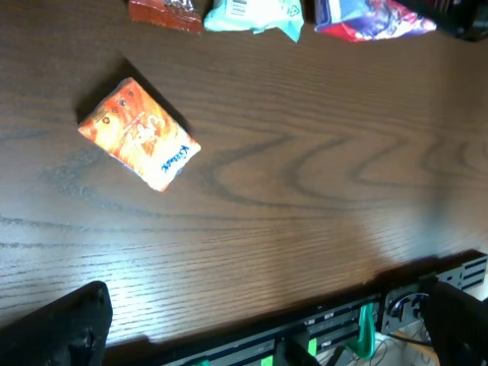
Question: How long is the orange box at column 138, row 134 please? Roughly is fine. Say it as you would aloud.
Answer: seven centimetres

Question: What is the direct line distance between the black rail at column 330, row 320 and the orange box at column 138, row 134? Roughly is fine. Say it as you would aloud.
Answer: thirty-three centimetres

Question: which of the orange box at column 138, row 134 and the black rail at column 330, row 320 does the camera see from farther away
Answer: the black rail

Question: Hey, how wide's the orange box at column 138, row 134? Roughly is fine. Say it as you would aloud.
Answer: five centimetres

